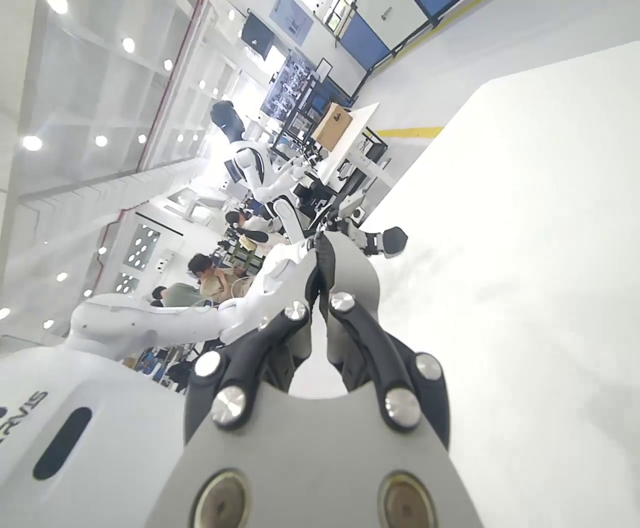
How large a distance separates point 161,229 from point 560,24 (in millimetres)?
5836

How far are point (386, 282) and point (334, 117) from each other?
1.760 metres

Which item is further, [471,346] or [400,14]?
[400,14]

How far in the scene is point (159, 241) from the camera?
4489mm

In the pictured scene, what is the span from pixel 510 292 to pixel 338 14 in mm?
5211

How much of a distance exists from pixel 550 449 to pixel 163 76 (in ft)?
18.209

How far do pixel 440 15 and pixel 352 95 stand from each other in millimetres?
1913

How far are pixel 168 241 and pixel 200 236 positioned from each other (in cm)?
58.5

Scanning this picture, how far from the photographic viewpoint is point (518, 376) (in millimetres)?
246

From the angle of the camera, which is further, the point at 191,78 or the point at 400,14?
the point at 191,78

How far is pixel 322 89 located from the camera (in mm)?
3771

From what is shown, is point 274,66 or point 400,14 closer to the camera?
point 400,14

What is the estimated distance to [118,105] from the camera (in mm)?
3287

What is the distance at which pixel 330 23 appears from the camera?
150.11 inches

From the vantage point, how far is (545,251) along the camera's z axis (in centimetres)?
27.8

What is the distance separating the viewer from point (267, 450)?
0.051 m

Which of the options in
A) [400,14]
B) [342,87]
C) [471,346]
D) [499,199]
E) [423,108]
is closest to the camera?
[471,346]

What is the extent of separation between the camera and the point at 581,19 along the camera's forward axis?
1.177 meters

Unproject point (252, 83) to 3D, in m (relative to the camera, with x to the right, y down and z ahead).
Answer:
(-1.670, -3.326, 4.491)

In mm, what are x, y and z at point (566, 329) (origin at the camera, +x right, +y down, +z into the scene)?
(240, 84, 232)

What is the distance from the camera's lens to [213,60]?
13.818 ft

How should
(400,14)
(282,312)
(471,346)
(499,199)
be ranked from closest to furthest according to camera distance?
(282,312)
(471,346)
(499,199)
(400,14)

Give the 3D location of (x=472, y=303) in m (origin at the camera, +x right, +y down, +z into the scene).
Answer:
(0.199, 0.080, 0.323)
